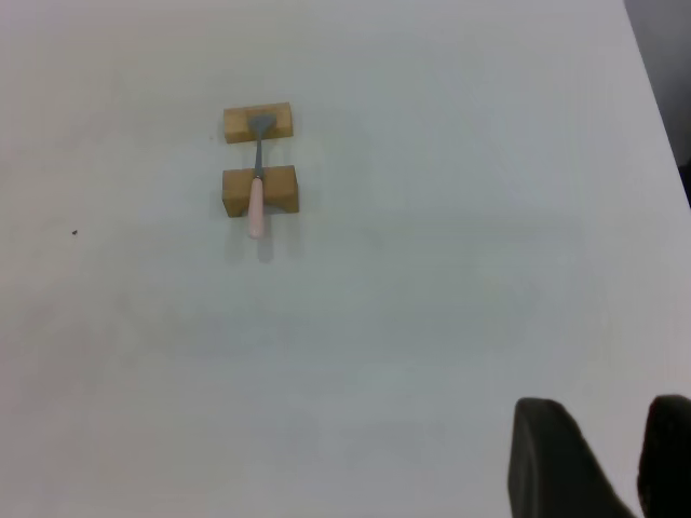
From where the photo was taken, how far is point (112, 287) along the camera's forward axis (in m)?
0.56

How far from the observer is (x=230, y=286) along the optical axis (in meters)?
0.56

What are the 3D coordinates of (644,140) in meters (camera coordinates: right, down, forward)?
(0.287, -0.117, 0.625)

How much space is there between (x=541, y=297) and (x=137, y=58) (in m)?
0.47

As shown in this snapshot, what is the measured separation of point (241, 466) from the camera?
48.7cm

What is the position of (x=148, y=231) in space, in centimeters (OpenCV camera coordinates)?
(-17.1, -3.0, 58.8)

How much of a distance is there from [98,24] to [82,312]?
0.35 metres

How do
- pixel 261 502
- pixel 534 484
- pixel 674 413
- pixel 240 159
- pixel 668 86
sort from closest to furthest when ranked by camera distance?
pixel 534 484 → pixel 674 413 → pixel 261 502 → pixel 240 159 → pixel 668 86

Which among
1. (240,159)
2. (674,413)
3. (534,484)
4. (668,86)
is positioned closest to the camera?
(534,484)

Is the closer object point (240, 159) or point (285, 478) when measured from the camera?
point (285, 478)

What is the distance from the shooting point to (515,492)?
0.12 meters

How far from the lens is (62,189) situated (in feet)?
2.01

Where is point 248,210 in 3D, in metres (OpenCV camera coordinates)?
(-0.081, -0.048, 0.588)

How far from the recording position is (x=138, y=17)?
719mm

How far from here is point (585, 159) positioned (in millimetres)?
616

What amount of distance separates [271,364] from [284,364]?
0.01 metres

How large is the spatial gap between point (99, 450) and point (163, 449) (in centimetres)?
4.8

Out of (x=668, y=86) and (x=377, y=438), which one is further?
(x=668, y=86)

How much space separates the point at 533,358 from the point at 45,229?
1.425ft

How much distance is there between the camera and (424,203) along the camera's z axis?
0.60 m

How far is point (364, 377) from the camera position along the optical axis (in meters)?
0.52

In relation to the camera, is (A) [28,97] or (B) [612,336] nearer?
(B) [612,336]

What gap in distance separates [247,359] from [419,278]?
0.16 m
